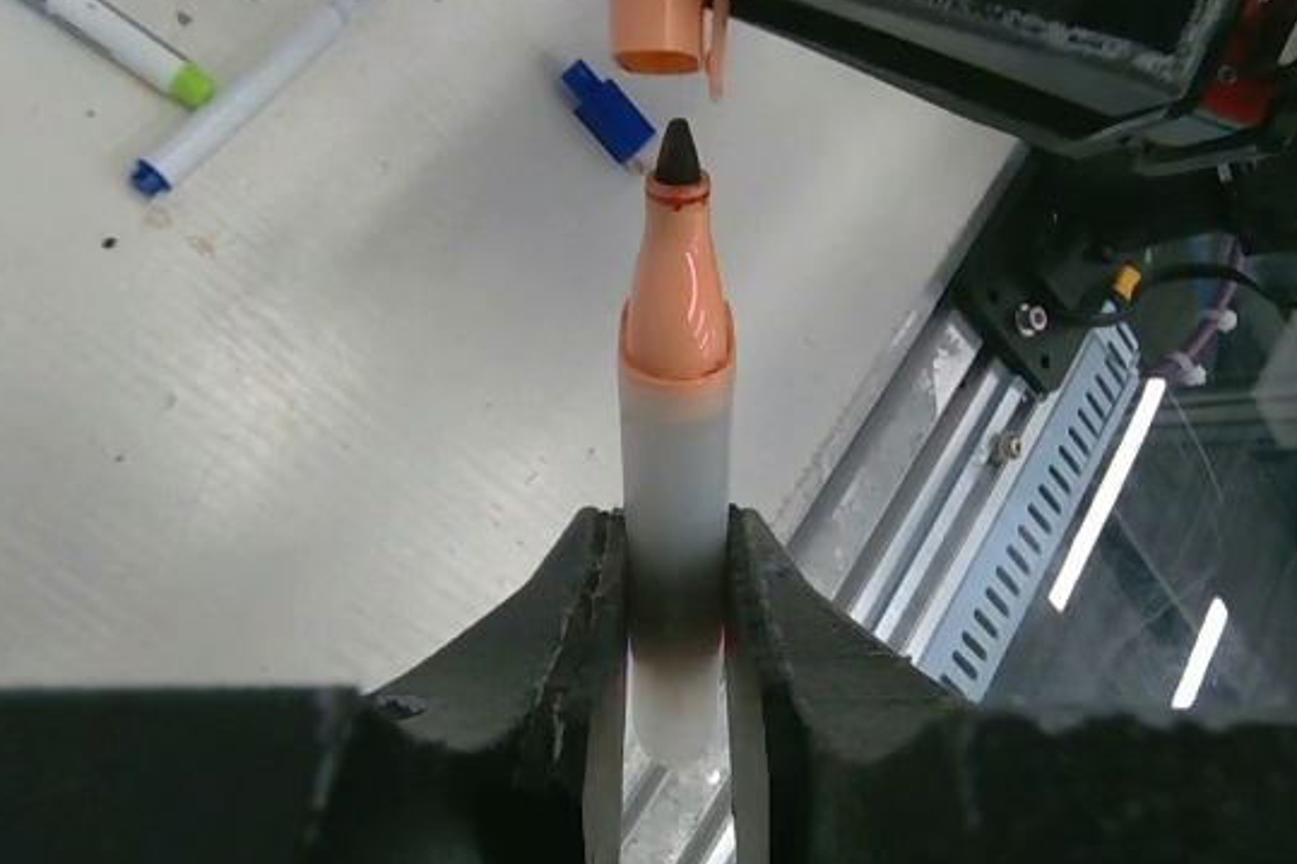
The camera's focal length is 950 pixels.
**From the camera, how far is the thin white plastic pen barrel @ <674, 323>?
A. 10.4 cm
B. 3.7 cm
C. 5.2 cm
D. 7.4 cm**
A

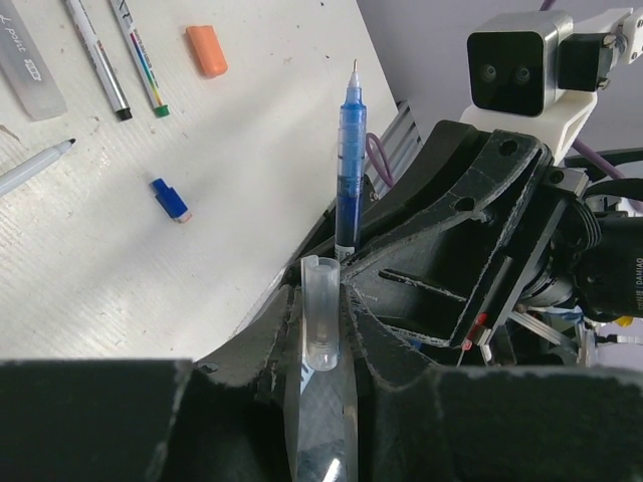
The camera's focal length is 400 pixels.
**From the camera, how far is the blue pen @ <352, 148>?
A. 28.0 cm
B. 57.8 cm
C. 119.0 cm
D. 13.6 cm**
D

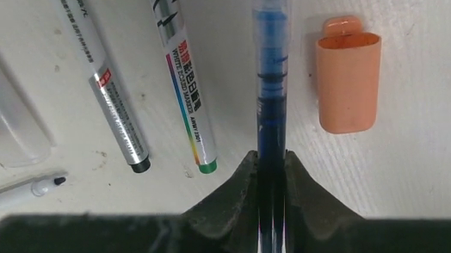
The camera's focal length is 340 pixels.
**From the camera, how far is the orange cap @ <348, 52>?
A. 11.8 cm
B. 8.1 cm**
A

